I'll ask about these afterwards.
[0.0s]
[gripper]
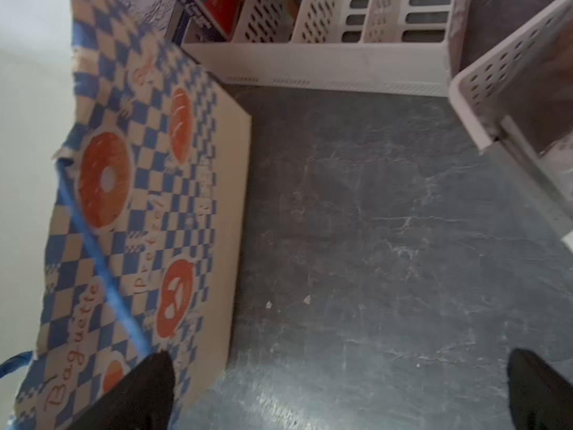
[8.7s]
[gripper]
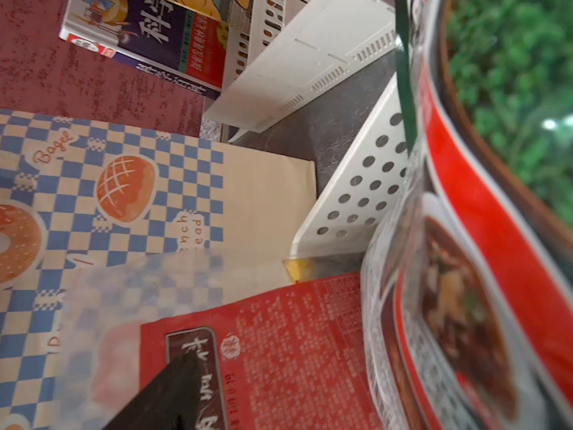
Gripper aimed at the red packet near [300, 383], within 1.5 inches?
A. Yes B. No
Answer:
B.
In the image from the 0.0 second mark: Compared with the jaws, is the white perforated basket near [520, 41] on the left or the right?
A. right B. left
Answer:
A.
